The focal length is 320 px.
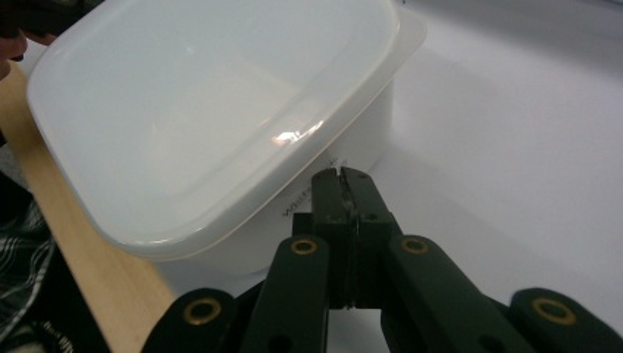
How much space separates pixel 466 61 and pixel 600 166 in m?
0.074

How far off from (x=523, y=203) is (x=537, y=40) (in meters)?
0.088

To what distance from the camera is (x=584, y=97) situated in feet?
0.449

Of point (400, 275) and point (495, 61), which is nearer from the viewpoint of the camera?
point (400, 275)

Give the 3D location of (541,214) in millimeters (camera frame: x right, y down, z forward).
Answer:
(89, 14, 121)

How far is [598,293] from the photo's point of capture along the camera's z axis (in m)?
0.106

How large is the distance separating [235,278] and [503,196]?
118 millimetres

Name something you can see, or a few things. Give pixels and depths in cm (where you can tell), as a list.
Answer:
- container (212,111)
- wooden strip (80,243): 18.1 cm

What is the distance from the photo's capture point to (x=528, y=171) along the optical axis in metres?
0.129

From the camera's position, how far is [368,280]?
0.077m

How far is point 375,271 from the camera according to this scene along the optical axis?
0.077 m

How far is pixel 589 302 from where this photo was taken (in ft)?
0.347

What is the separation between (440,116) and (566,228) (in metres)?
0.067

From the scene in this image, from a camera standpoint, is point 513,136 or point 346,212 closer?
point 346,212

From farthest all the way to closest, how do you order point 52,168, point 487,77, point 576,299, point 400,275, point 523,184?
point 52,168, point 487,77, point 523,184, point 576,299, point 400,275

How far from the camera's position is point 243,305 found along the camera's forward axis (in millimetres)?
62

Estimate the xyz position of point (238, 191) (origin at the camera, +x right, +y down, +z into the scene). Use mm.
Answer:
(-21, 4, 93)

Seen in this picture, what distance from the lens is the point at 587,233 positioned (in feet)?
0.376
